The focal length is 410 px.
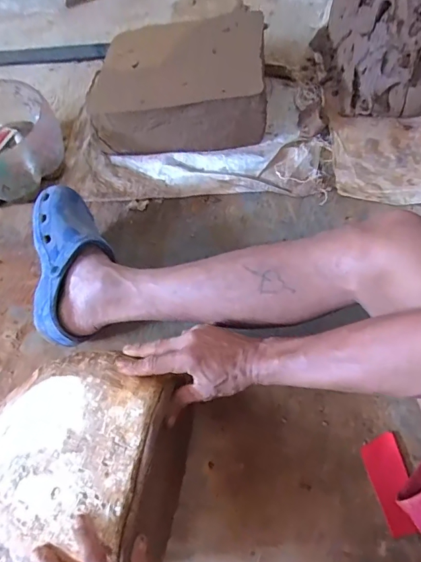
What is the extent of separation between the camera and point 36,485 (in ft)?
1.444

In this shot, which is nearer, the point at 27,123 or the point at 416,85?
the point at 416,85

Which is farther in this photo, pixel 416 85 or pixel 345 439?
pixel 416 85

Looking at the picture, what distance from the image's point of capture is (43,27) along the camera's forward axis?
47.53 inches

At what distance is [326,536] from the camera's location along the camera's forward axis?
18.72 inches

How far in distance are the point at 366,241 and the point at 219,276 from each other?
0.182 meters

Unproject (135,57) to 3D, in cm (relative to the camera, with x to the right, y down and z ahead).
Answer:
(-14.4, -43.1, 82.0)

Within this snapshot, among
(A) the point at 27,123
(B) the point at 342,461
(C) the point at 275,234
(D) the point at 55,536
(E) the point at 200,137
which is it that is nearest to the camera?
(D) the point at 55,536

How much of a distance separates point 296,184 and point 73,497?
59.2cm

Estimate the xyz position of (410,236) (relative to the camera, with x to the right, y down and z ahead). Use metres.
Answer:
(0.214, -0.047, 0.436)

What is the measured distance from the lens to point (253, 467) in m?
0.524

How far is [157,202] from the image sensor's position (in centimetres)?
78.9

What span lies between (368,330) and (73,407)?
0.340m

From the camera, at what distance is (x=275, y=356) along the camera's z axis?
46.6 cm

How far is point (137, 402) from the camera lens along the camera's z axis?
0.466 metres

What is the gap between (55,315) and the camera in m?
0.606

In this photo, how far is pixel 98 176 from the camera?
2.718 feet

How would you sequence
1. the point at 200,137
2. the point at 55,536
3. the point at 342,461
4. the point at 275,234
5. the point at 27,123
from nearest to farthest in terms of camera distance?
the point at 55,536 → the point at 342,461 → the point at 275,234 → the point at 200,137 → the point at 27,123

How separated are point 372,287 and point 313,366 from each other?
11.1 cm

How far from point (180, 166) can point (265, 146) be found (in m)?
0.171

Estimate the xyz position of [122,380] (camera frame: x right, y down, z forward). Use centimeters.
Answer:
(-10.4, 11.7, 49.2)

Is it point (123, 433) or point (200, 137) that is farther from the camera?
point (200, 137)

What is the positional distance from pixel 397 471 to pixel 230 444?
212 millimetres
